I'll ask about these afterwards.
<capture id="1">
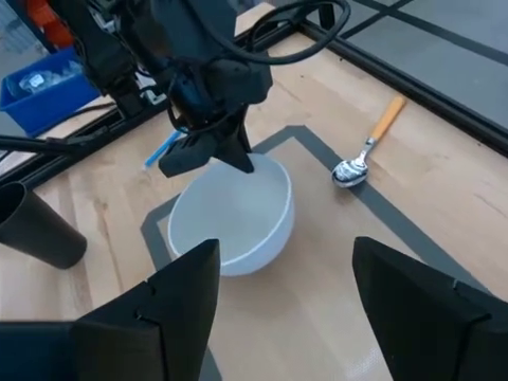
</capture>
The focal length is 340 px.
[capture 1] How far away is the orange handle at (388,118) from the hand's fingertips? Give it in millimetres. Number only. 443
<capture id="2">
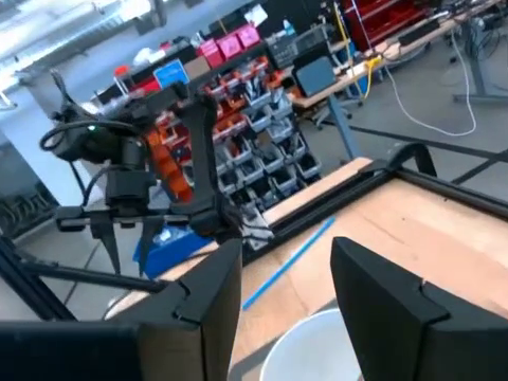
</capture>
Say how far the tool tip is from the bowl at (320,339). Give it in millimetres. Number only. 322
